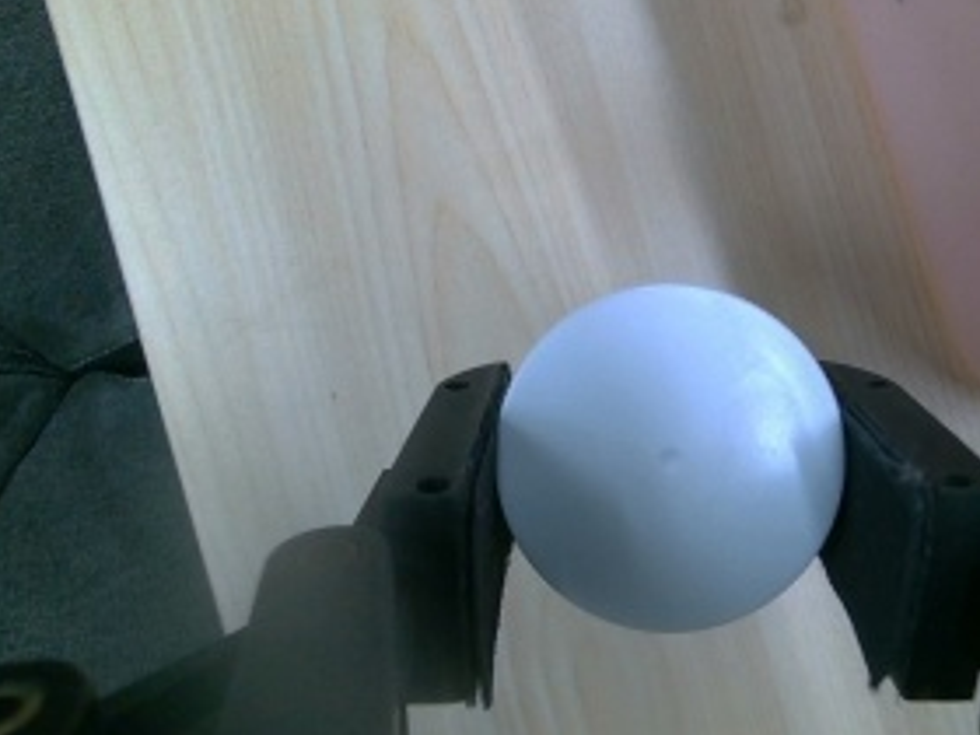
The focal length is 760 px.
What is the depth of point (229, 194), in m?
0.164
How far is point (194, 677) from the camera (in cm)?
6.2
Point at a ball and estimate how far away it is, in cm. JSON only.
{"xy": [666, 460], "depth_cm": 8.3}
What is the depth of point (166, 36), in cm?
16.4
